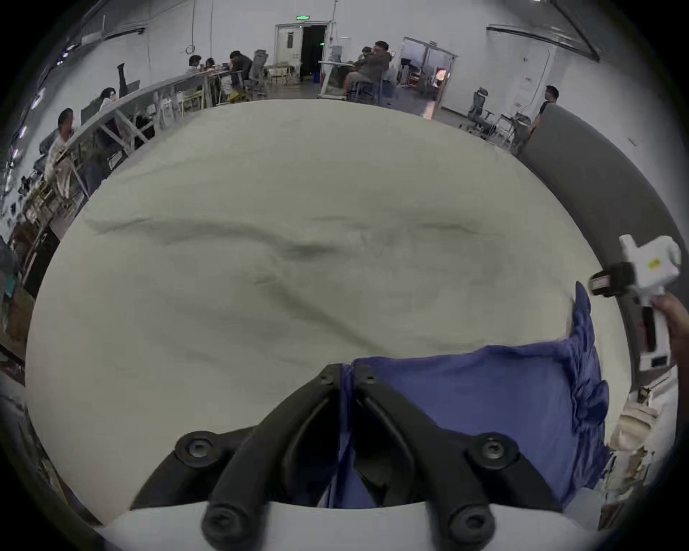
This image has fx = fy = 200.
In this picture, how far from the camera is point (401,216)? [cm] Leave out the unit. 28.6
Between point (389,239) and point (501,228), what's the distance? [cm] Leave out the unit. 26.9
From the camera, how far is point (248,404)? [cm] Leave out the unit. 13.9
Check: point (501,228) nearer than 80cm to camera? yes
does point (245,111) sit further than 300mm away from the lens yes
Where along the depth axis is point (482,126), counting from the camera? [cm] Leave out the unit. 311.6
